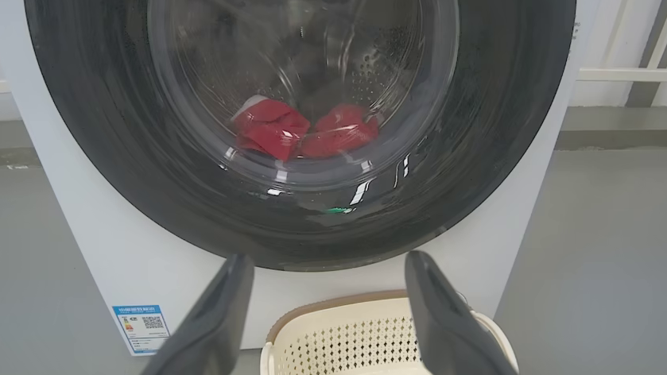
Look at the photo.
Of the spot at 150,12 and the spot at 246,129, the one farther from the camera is the spot at 246,129.
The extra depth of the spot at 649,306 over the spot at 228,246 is 27 cm.
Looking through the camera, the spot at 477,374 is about 6 cm away.
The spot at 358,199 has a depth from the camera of 46 cm.
